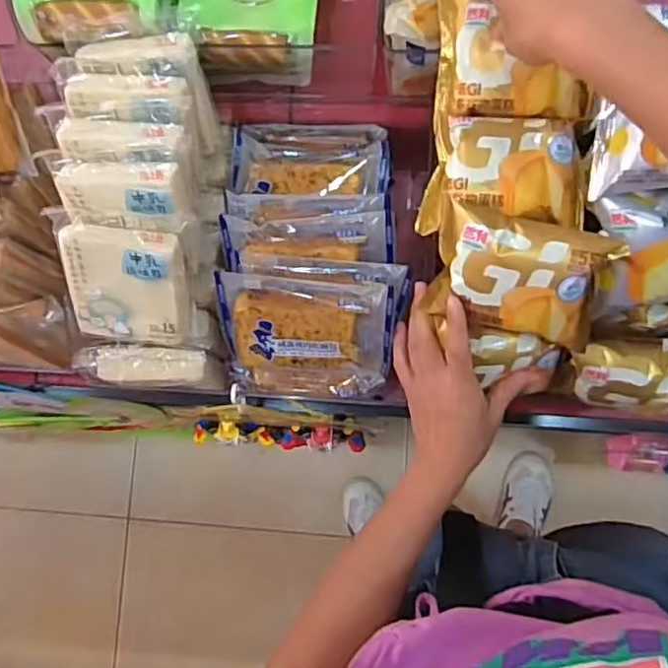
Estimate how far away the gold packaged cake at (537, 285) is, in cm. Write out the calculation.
Endpoints: (444, 210), (627, 254)
Actual size ≈ 14.1 cm
Size in the image = √((627 − 444)² + (254 − 210)²) = 188 px
Focal length ≈ 630 px
Distance from the camera = focal length × actual size ÷ size in the image = 630 × 14.1 ÷ 188 = 47.2 cm
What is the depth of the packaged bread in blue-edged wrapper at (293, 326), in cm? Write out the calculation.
Endpoints: (222, 330), (390, 344)
Actual size ≈ 15.6 cm
Size in the image = √((390 − 222)² + (344 − 330)²) = 169 px
Distance from the camera = focal length × actual size ÷ size in the image = 630 × 15.6 ÷ 169 = 58.2 cm
